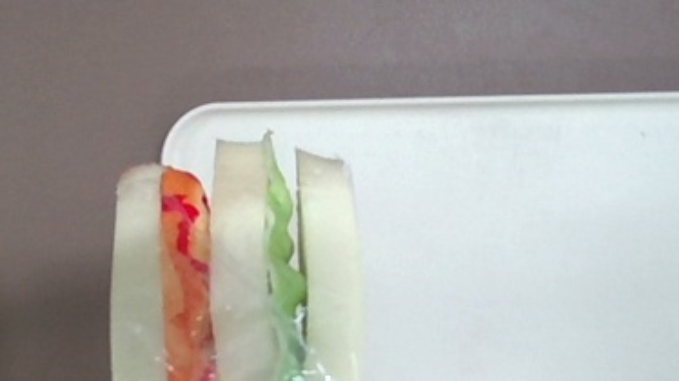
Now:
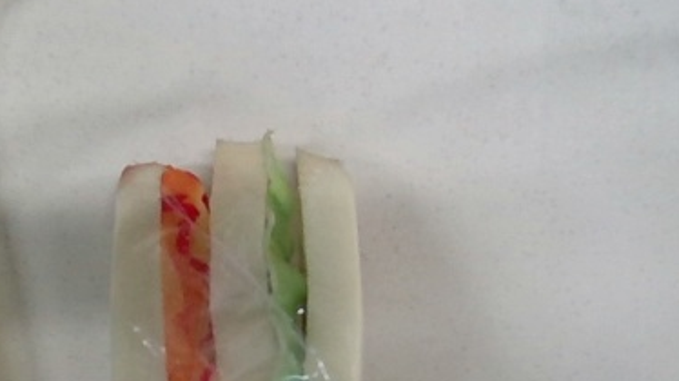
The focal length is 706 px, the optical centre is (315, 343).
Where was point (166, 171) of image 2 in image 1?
moved
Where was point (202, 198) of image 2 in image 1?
moved
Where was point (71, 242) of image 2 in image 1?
hidden
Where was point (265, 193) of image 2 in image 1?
moved
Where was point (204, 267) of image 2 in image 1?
moved
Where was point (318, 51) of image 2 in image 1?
[328, 148]
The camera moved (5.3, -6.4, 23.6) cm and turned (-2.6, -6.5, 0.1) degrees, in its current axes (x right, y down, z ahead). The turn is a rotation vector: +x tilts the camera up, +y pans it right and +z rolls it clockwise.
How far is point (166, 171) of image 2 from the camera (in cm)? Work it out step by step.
Same point in image 1: it moved, so can't triangulate
Depth by eye: about 14.8 cm
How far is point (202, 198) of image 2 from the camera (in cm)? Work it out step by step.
Same point in image 1: it moved, so can't triangulate
Depth by eye: about 14.7 cm
